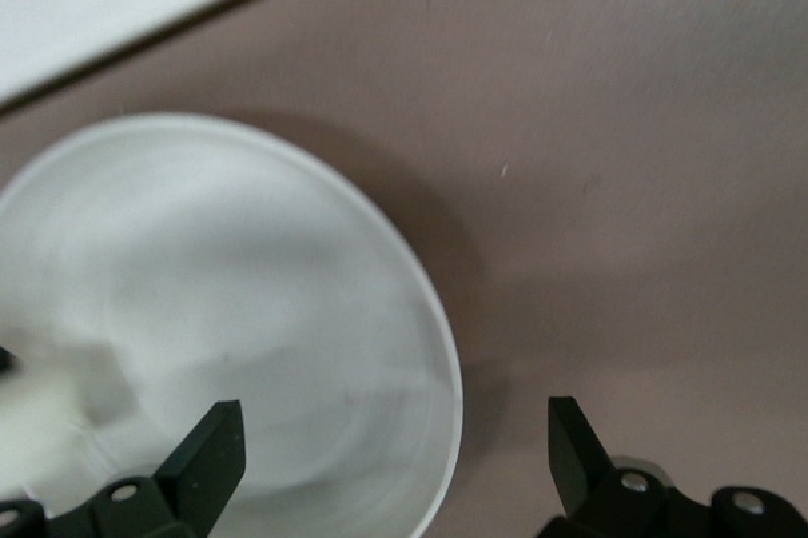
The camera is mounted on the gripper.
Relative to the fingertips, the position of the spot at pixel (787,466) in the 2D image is lower.
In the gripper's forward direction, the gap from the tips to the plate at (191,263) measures 5.0cm.
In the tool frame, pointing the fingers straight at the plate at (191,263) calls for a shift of 8.5cm to the left and 3.7cm up.
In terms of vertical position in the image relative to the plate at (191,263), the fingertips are further down.
